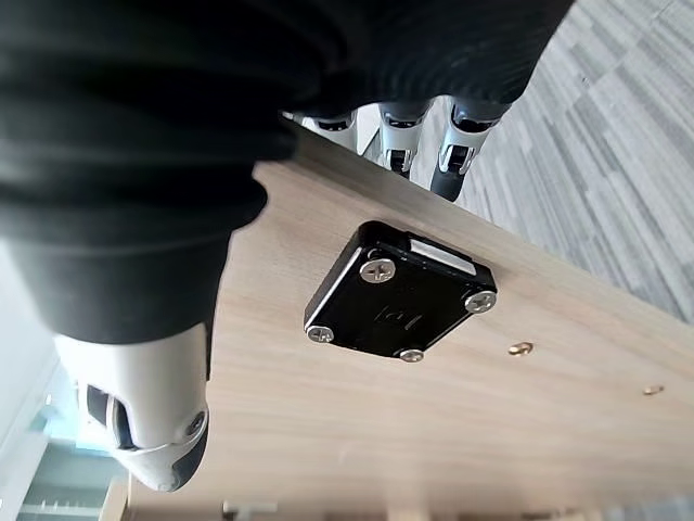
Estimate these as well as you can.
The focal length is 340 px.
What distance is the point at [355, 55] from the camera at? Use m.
0.063 meters
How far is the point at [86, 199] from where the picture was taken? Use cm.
5.1 centimeters
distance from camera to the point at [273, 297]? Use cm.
13.4 centimeters
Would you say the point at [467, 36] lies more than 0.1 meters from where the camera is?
no
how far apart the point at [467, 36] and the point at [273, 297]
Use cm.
10.1 centimeters
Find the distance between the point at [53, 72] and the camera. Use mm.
42 millimeters
